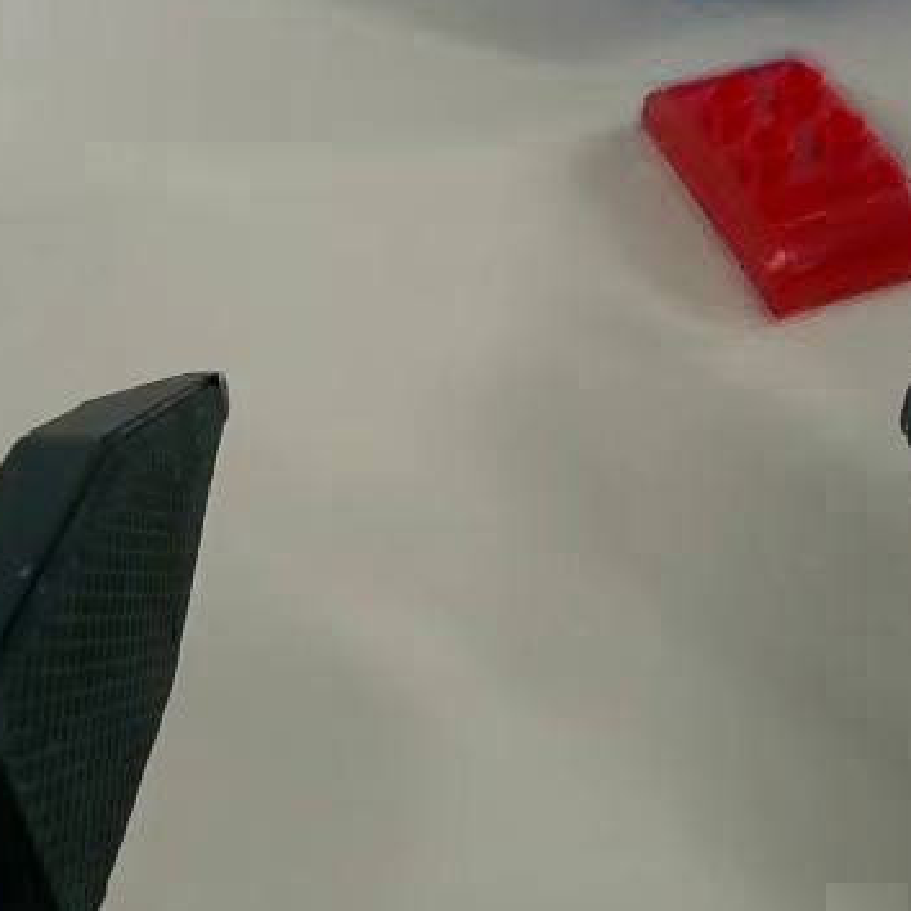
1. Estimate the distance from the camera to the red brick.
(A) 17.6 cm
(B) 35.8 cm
(A)
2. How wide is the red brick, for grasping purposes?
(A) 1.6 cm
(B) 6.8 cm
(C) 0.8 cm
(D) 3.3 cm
(D)
